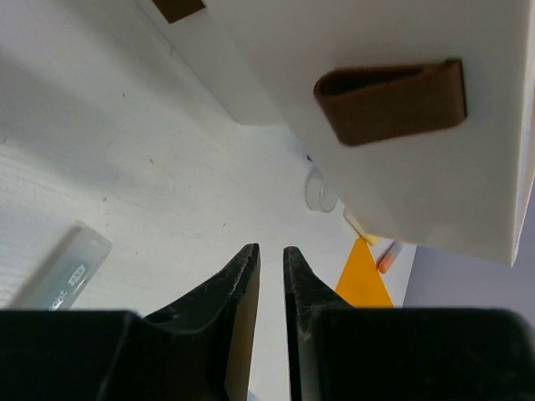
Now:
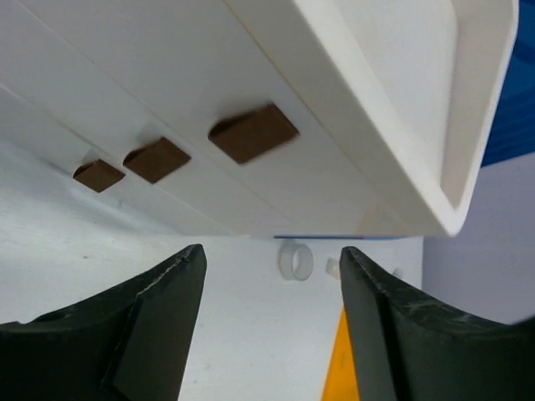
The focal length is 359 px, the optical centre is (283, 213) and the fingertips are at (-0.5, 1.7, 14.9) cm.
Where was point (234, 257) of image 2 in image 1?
[268, 163]
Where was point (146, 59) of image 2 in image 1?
out of view
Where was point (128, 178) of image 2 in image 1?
[206, 12]
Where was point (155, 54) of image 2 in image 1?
out of view
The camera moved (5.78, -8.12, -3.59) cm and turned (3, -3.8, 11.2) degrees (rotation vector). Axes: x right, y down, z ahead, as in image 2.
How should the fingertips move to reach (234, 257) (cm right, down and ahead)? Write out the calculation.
In image 1: (268, 163)
Lens distortion: small
With the camera's turn undone = (268, 163) rotated by (-3, 3.8, -11.2) degrees = (284, 184)
Disparity in y = 184 - 257 = -73 px
Pixels from centre = 184 - 213 = -29 px
Depth = (focal length * move down - pixels from centre * move ahead) / disparity = (359 * (-8.12) - (-29) * (-3.59)) / (-73) = (-2915.08 - 104.11) / (-73) = -3019.19 / (-73) = 41.4 cm
Right of the camera = (x - centre x) * depth / focal length = (234 - 283) * 41.4 / 359 = -5.7 cm
Down from the camera = (y - centre y) * depth / focal length = (257 - 213) * 41.4 / 359 = 5.1 cm
Offset = (right, down, depth) - fingertips = (-5.7, 5.1, 41.4) - (-0.5, 1.7, 14.9) = (-5.2, 3.4, 26.5) cm
Would the fingertips close on that exact spot? no
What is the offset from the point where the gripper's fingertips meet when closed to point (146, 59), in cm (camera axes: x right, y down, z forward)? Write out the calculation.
In image 1: out of view, so can't triangulate
Estimated depth: about 13.8 cm
Right of the camera = (x - centre x) * depth / focal length = (146 - 283) * 13.8 / 359 = -5.3 cm
Down from the camera = (y - centre y) * depth / focal length = (59 - 213) * 13.8 / 359 = -5.9 cm
Offset = (right, down, depth) - fingertips = (-5.3, -5.9, 13.8) - (-0.5, 1.7, 14.9) = (-4.8, -7.6, -1.1) cm
Would the fingertips close on that exact spot? no
